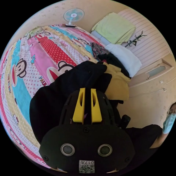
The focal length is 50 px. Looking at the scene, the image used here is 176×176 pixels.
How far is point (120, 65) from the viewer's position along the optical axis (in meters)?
0.370

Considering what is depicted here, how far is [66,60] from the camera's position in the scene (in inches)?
13.34

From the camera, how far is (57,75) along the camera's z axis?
0.932 ft

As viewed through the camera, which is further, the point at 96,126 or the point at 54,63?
the point at 54,63

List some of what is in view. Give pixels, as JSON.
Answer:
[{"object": "green cloth", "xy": [113, 27]}, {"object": "yellow garment", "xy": [117, 86]}, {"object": "folded white cloth", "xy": [124, 56]}, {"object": "black pants", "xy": [55, 95]}, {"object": "masked person", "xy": [170, 119]}, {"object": "fan", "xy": [73, 15]}]

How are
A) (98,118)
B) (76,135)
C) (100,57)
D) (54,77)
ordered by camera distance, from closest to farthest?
(76,135), (98,118), (54,77), (100,57)

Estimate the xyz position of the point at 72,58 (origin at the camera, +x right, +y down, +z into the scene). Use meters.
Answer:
(-0.135, -0.259, 0.368)

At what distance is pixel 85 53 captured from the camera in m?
0.448

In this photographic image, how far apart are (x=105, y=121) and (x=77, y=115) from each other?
39 mm

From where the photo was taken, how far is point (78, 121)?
0.199 ft

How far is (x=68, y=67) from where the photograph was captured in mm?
339

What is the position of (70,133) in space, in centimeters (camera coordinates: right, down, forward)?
(-1.9, 4.6, 4.1)

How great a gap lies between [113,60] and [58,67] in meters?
0.445

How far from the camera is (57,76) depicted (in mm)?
283

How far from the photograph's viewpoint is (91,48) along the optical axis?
497 mm

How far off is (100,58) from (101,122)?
19.96 inches

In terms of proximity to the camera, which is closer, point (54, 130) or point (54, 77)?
point (54, 130)

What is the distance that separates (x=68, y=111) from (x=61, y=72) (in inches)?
12.45
